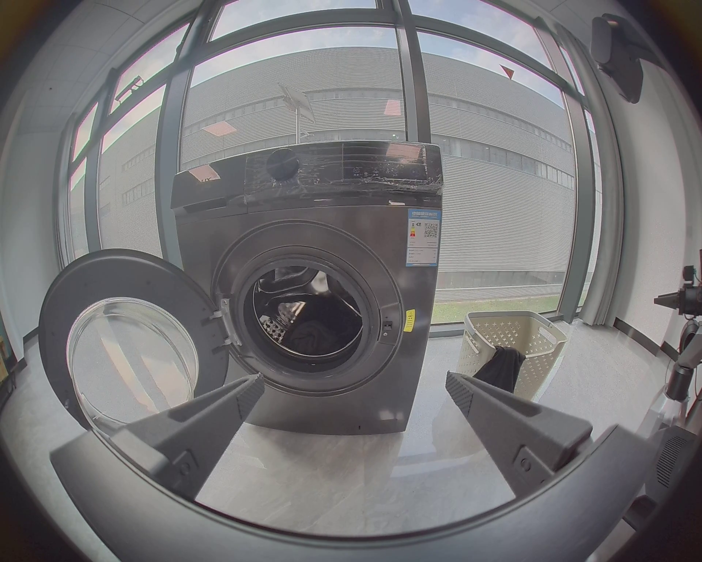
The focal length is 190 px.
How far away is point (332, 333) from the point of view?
0.606 meters

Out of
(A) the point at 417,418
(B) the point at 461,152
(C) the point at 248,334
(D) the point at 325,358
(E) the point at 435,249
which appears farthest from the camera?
(B) the point at 461,152

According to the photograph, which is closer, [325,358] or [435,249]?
[435,249]

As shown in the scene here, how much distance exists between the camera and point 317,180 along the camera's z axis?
310mm

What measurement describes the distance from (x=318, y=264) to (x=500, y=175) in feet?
3.828

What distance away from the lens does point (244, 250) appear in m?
0.365

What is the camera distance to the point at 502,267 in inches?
38.90

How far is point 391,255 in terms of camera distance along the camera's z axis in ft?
1.179

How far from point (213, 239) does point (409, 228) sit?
40.9 centimetres

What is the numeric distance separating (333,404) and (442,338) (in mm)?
872

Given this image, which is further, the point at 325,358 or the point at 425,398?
the point at 425,398

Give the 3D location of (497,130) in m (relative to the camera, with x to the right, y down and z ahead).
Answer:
(0.831, -0.842, 0.711)

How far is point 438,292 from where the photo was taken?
106.6cm

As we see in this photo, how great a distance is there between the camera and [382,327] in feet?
1.369

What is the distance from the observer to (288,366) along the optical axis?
46.9 cm

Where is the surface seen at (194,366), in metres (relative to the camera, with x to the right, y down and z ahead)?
(-0.350, 0.194, 0.332)

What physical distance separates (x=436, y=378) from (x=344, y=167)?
0.929m

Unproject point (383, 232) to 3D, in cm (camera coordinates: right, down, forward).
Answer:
(6.2, -8.9, 34.5)

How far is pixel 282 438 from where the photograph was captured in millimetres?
536

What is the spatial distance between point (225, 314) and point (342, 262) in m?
0.319

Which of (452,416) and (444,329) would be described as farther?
(444,329)

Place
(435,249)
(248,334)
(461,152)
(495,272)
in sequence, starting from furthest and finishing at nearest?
1. (495,272)
2. (461,152)
3. (248,334)
4. (435,249)

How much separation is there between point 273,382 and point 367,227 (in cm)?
47.8
